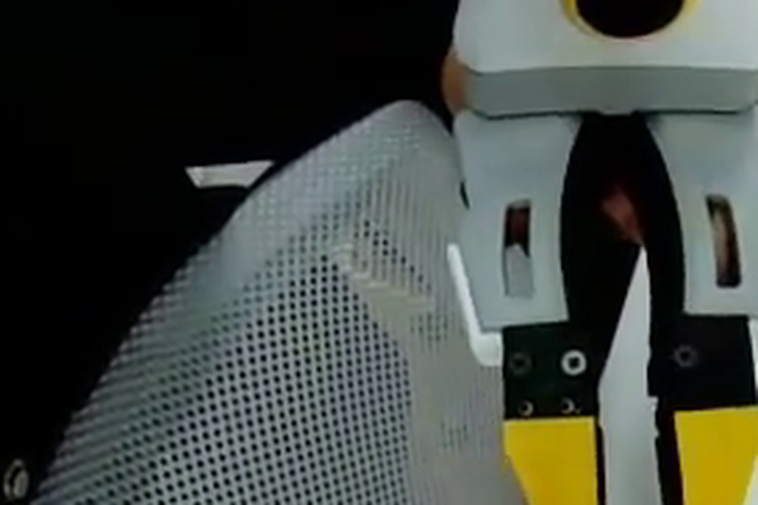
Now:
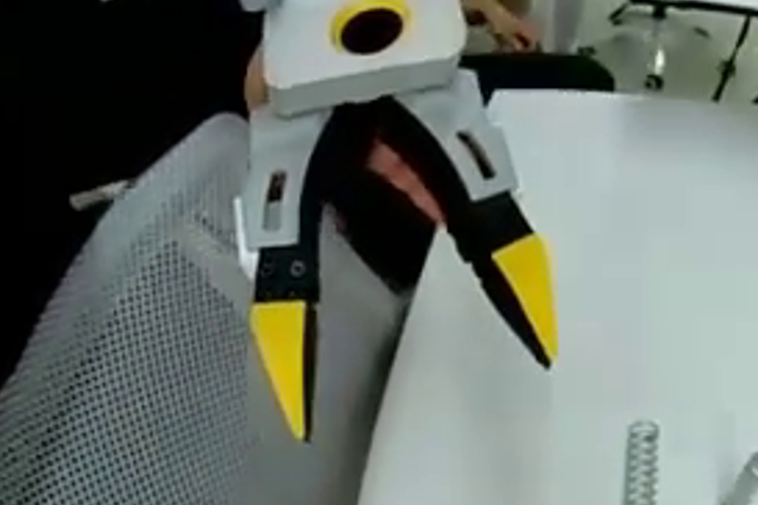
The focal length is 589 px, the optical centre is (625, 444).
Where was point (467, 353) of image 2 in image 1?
hidden
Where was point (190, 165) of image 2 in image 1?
[358, 163]
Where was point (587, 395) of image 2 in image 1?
out of view
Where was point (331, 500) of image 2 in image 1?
out of view
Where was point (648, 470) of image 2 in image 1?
out of view
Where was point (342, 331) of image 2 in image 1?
hidden
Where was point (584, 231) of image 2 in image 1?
out of view
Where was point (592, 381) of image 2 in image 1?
out of view
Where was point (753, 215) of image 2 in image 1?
out of view
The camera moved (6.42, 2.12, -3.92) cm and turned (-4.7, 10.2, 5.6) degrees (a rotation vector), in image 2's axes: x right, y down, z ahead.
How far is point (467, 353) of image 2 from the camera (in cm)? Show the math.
Match in image 1: hidden, so can't triangulate
Depth ≈ 33.0 cm
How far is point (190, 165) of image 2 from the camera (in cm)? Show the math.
Match in image 1: (358, 163)
Lens distortion: too large to triangulate
Depth ≈ 19.1 cm
